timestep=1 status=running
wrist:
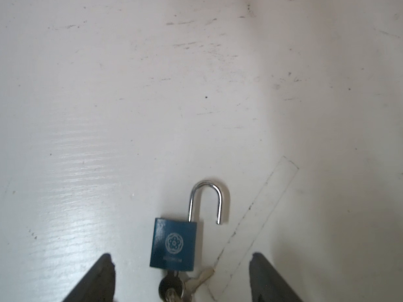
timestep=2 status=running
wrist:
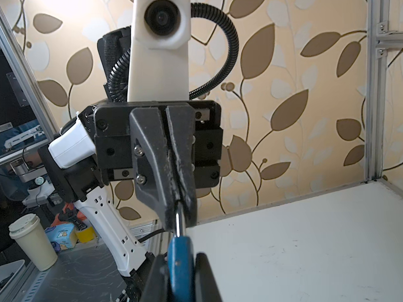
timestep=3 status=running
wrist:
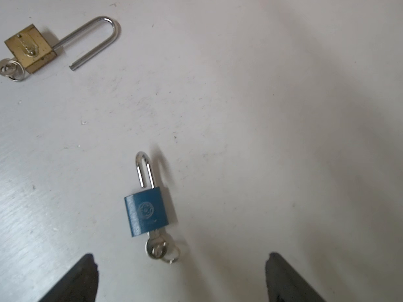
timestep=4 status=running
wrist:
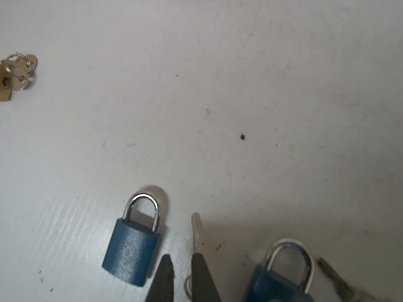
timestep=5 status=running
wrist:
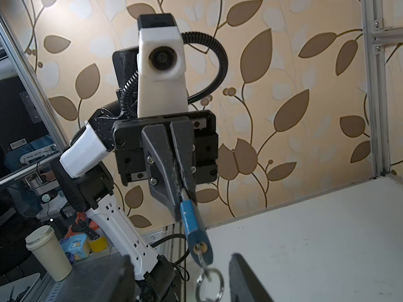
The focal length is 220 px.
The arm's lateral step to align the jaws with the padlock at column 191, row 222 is 0.7 centimeters to the right.
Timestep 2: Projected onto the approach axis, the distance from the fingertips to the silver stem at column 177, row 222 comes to 1.2 centimeters.
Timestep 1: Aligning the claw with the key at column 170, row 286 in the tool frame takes 0.6 centimeters to the left and 3.7 centimeters down.
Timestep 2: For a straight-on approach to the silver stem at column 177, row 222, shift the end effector 0.1 centimeters to the left and 1.2 centimeters up.
